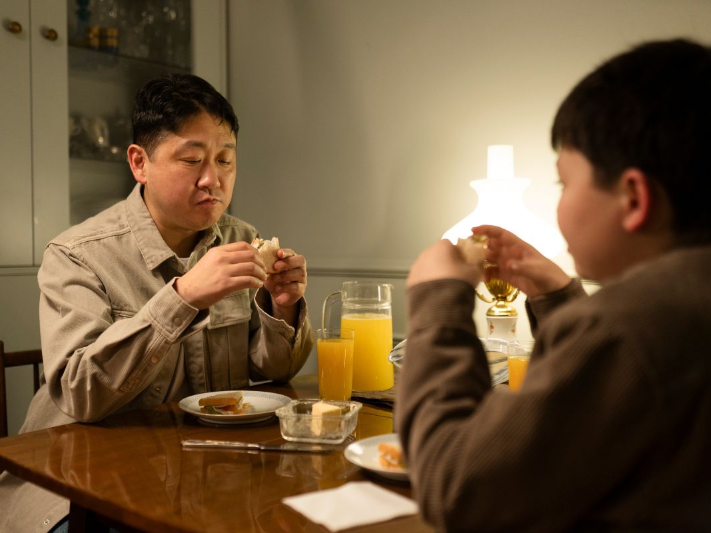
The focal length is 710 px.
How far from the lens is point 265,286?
1659 millimetres

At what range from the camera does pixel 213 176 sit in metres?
1.66

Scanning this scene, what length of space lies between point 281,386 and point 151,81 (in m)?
0.80

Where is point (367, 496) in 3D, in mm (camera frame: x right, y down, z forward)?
(15, 295, 905)

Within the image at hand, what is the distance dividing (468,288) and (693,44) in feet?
1.01

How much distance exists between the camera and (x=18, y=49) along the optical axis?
226cm

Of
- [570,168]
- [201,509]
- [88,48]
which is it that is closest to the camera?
[570,168]

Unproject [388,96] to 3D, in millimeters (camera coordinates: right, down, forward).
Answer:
(114, -581, 2421)

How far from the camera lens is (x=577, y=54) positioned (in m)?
1.98

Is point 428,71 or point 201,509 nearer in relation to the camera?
point 201,509

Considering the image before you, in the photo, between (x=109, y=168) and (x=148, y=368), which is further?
(x=109, y=168)

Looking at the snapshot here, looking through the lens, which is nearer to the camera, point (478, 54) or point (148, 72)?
point (478, 54)

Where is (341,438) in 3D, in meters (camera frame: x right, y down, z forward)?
(-0.02, 0.28, 1.15)

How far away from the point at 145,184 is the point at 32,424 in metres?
0.61

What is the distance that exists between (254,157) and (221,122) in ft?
3.97

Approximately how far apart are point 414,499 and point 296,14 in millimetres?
2226

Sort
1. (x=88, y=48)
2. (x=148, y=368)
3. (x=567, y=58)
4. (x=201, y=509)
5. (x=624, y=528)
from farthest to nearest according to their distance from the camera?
(x=88, y=48) > (x=567, y=58) > (x=148, y=368) > (x=201, y=509) > (x=624, y=528)

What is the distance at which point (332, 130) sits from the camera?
2.61 meters

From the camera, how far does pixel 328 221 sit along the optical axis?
264cm

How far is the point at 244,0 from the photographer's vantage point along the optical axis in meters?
2.89

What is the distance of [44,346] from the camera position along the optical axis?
142 cm

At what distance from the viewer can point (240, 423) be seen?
1286 millimetres

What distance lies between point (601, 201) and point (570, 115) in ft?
0.31
